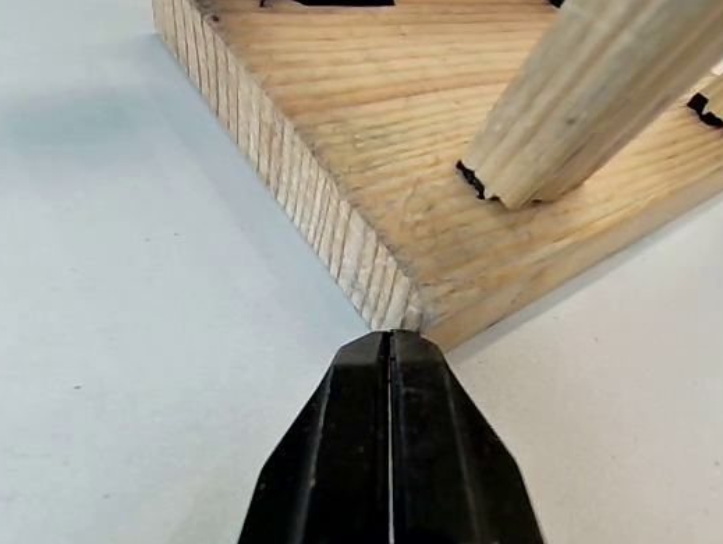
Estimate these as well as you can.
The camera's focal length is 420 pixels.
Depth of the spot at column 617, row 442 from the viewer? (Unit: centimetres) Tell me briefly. 10.3 centimetres or so.
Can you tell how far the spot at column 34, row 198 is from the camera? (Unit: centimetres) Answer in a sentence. The spot at column 34, row 198 sits about 10.6 centimetres away.
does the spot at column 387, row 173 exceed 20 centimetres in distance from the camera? no
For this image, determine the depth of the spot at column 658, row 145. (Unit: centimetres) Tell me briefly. Around 16.0 centimetres.
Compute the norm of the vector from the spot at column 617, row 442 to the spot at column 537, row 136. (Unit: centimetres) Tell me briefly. Somewhere around 8.0 centimetres.
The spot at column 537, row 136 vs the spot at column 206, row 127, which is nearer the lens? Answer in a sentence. It's the spot at column 537, row 136.
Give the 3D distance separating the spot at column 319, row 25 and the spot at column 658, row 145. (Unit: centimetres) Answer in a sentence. My estimate is 12.8 centimetres.
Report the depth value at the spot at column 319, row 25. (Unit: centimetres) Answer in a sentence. The camera is 14.1 centimetres from the spot at column 319, row 25.
